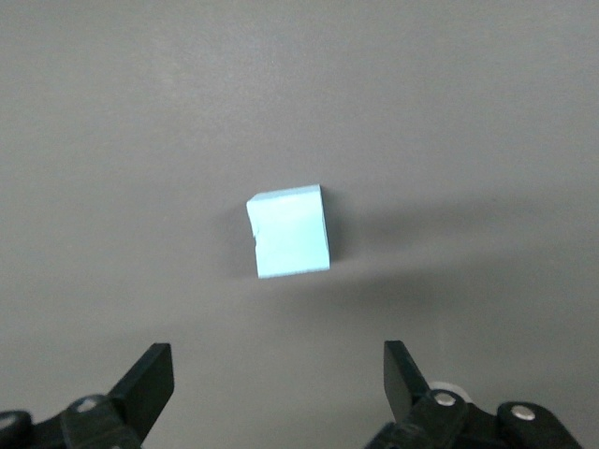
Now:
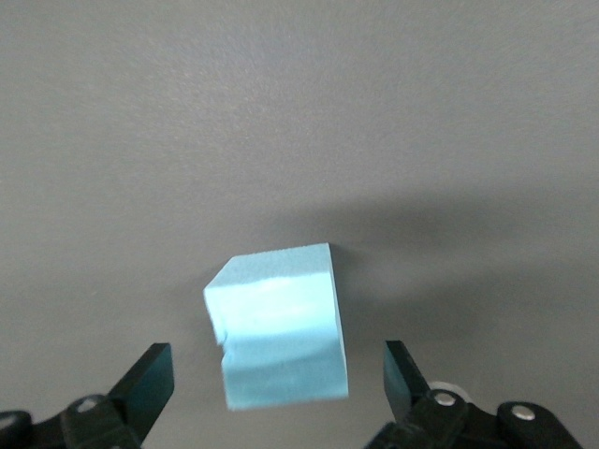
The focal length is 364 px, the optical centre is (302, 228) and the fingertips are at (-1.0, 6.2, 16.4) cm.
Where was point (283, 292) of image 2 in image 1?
[292, 204]
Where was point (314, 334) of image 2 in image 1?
[310, 230]
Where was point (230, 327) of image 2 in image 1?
[261, 226]
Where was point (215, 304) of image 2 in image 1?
[252, 210]
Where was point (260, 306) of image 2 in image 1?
[278, 212]
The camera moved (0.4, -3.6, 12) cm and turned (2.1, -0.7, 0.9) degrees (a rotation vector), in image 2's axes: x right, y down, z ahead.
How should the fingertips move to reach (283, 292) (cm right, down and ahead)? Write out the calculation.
In image 1: (292, 204)
Lens distortion: small
Without the rotation = (292, 204) rotated by (-2.1, 0.7, -0.9) degrees = (296, 218)
Parallax in y = 218 - 292 = -74 px
Pixels from centre = 218 - 228 = -10 px
Depth = (focal length * move down - pixels from centre * move ahead) / parallax = (364 * (-3.6) - (-10) * 12) / (-74) = (-1310.4 - (-120)) / (-74) = -1190.4 / (-74) = 16.1 cm
Right of the camera = (x - centre x) * depth / focal length = (283 - 302) * 16.1 / 364 = -0.8 cm
Down from the camera = (y - centre y) * depth / focal length = (292 - 228) * 16.1 / 364 = 2.8 cm
From the fingertips = (right, down, depth) - fingertips = (-0.8, 2.8, 16.1) - (-1.0, 6.2, 16.4) = (0.2, -3.4, -0.3) cm
Would the fingertips close on that exact spot? no
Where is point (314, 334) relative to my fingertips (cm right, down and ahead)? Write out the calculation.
In image 1: (310, 230)
Lens distortion: small
Without the rotation = (310, 230) rotated by (-2.1, 0.7, -0.9) degrees = (315, 243)
Parallax in y = 243 - 334 = -91 px
Pixels from centre = 243 - 228 = 15 px
Depth = (focal length * move down - pixels from centre * move ahead) / parallax = (364 * (-3.6) - 15 * 12) / (-91) = (-1310.4 - 180) / (-91) = -1490.4 / (-91) = 16.4 cm
Right of the camera = (x - centre x) * depth / focal length = (314 - 302) * 16.4 / 364 = 0.5 cm
Down from the camera = (y - centre y) * depth / focal length = (334 - 228) * 16.4 / 364 = 4.8 cm
From the fingertips = (right, down, depth) - fingertips = (0.5, 4.8, 16.4) - (-1.0, 6.2, 16.4) = (1.5, -1.4, 0.0) cm
Would the fingertips close on that exact spot? maybe
